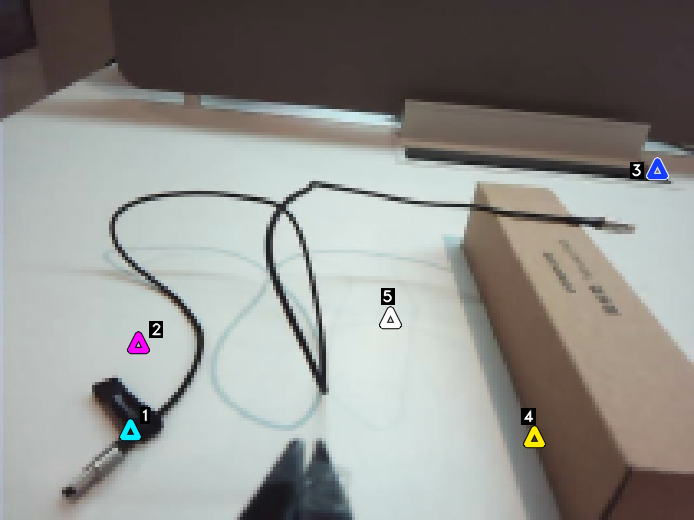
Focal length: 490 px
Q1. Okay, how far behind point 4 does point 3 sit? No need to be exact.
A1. about 47 centimeters

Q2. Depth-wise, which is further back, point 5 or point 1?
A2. point 5

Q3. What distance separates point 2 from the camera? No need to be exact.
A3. about 32 centimeters

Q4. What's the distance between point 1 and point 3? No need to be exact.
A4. about 80 centimeters

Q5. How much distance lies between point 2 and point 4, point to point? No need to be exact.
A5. about 25 centimeters

